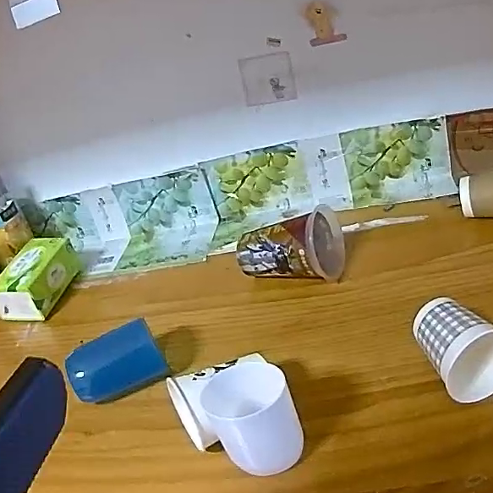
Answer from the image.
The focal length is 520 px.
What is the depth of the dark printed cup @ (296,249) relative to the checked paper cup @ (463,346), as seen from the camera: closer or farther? farther
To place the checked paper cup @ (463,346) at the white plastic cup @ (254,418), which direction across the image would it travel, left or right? left
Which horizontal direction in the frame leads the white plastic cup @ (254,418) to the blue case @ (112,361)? left
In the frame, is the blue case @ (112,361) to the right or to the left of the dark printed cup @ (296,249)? left
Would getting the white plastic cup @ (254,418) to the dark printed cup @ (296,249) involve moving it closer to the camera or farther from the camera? farther
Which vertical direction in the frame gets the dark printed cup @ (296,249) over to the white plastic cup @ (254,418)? down
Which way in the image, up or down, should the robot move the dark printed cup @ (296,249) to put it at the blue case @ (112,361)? down
